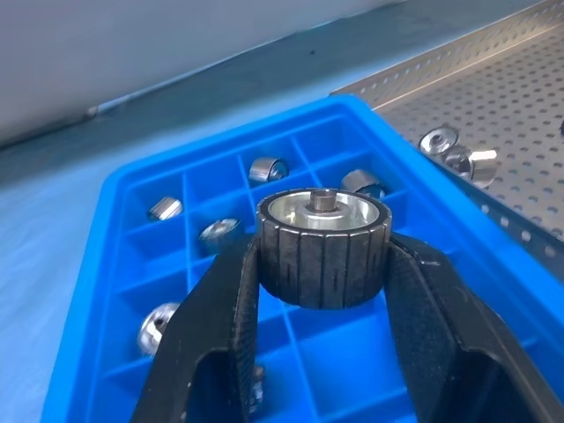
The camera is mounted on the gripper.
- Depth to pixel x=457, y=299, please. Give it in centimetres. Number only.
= 6.6
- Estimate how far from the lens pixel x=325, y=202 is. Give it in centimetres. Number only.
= 10.2
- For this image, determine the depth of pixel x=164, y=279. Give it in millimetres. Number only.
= 217
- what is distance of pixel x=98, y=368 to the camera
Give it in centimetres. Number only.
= 17.0
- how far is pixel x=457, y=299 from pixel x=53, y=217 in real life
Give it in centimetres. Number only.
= 44.5
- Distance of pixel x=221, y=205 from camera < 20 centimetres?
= no
